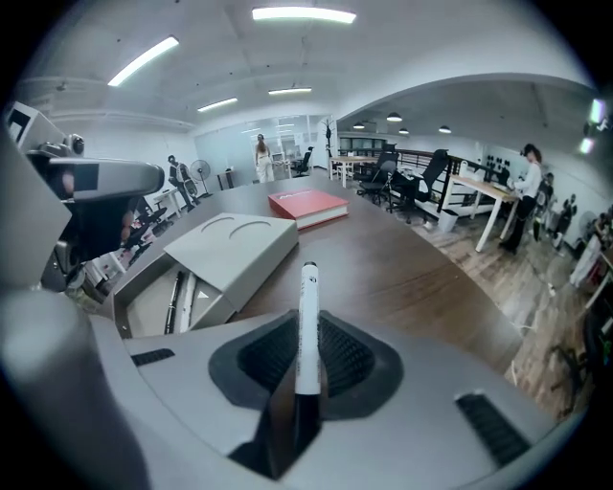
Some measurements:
The camera's distance to the surface at (288, 126) comes out to 413 cm.
The camera's distance to the white marker at pixel (307, 322) comes out to 11 cm.
The camera's distance to the surface at (414, 211) comes out to 200 cm.
The camera's distance to the surface at (362, 240) comes out to 28 cm.
